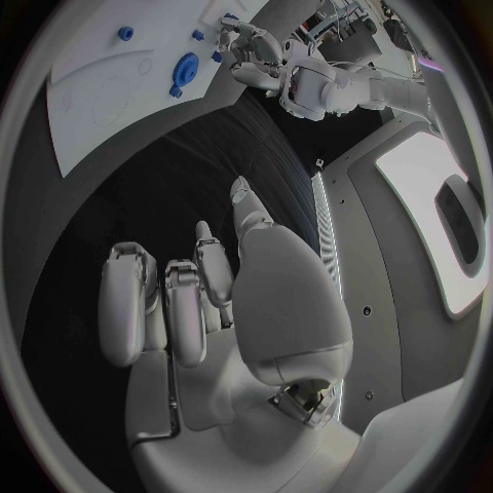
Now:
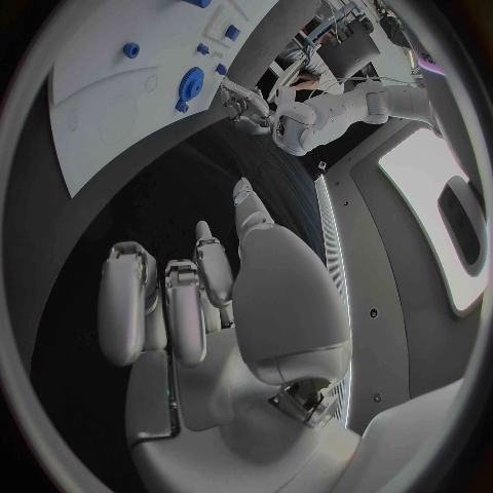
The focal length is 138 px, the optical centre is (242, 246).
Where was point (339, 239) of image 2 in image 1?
[334, 237]
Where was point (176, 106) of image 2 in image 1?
[170, 91]
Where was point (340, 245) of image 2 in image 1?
[335, 243]
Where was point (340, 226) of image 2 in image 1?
[336, 224]
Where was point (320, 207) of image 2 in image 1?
[317, 204]
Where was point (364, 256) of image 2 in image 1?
[358, 254]
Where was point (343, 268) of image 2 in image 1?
[337, 265]
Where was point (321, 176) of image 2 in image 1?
[318, 173]
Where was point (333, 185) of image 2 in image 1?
[330, 183]
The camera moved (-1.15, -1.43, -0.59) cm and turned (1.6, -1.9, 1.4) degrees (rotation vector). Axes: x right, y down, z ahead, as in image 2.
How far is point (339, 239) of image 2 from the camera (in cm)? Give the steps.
Same point in image 1: (334, 237)
Lens distortion: too large to triangulate
Estimated depth ≈ 162.6 cm
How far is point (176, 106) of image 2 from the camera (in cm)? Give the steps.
Same point in image 1: (170, 91)
Lens distortion: too large to triangulate
Estimated depth ≈ 20.3 cm
